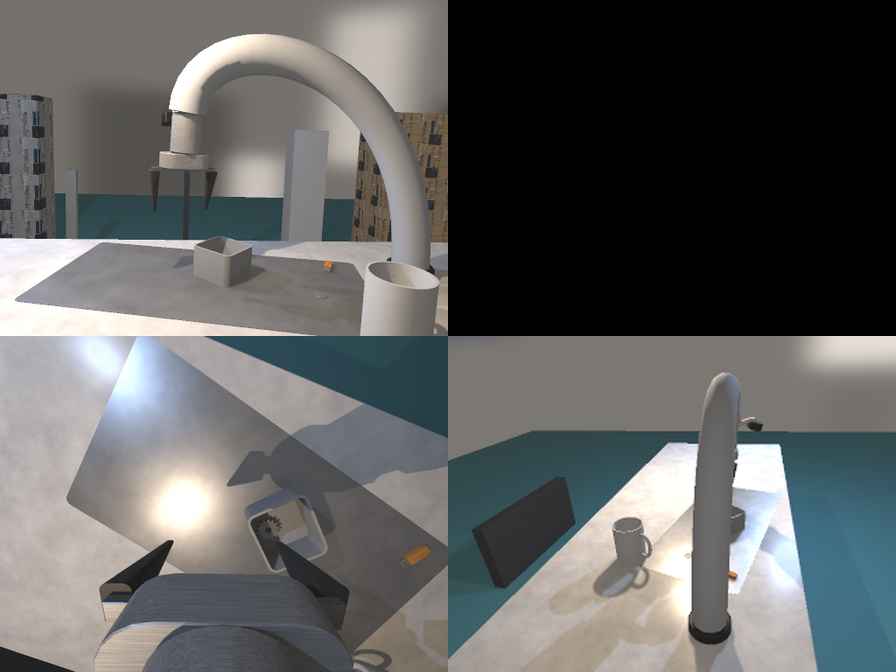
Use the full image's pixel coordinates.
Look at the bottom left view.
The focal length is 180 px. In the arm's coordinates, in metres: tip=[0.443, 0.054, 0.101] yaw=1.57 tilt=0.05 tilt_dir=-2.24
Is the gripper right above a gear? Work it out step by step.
Gear: pixel (269, 530)
Where the gripper would land: (228, 508)
Error right in the picture ≈ 0.069 m
Error up in the picture ≈ -0.034 m
Picture right, in the arm's axes = (cos(yaw), sin(yaw)) = (cos(1.57), sin(1.57)) = (0.001, 1.000)
Picture up, in the arm's axes = (-sin(yaw), cos(yaw)) = (-1.000, 0.001)
Move = error right × picture right + error up × picture up = 0.069 × (0.001, 1.000) + (-0.034) × (-1.000, 0.001) = (0.034, 0.069) m
Goal = tip + move = (0.443, 0.054) + (0.034, 0.069) = (0.477, 0.123) m
Distance to move = √(0.034² + 0.069²) = 0.077 m
Lined up (within 0.02 m)? 0.077 ≥ 0.02, so no
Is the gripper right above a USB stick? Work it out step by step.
USB stick: pixel (414, 556)
Where the gripper would land: (228, 508)
Error right in the picture ≈ 0.305 m
Error up in the picture ≈ -0.071 m
Picture right, in the arm's axes = (cos(yaw), sin(yaw)) = (cos(1.57), sin(1.57)) = (0.001, 1.000)
Picture up, in the arm's axes = (-sin(yaw), cos(yaw)) = (-1.000, 0.001)
Move = error right × picture right + error up × picture up = 0.305 × (0.001, 1.000) + (-0.071) × (-1.000, 0.001) = (0.071, 0.305) m
Goal = tip + move = (0.443, 0.054) + (0.071, 0.305) = (0.514, 0.359) m
Distance to move = √(0.071² + 0.305²) = 0.313 m
Lined up (within 0.02 m)? 0.313 ≥ 0.02, so no
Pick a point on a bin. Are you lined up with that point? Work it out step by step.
Bin: pixel (291, 526)
Where the gripper would land: (228, 508)
Error right in the picture ≈ 0.106 m
Error up in the picture ≈ -0.029 m
Picture right, in the arm's axes = (cos(yaw), sin(yaw)) = (cos(1.57), sin(1.57)) = (0.001, 1.000)
Picture up, in the arm's axes = (-sin(yaw), cos(yaw)) = (-1.000, 0.001)
Move = error right × picture right + error up × picture up = 0.106 × (0.001, 1.000) + (-0.029) × (-1.000, 0.001) = (0.029, 0.106) m
Goal = tip + move = (0.443, 0.054) + (0.029, 0.106) = (0.472, 0.160) m
Distance to move = √(0.029² + 0.106²) = 0.110 m
Lined up (within 0.02 m)? 0.110 ≥ 0.02, so no
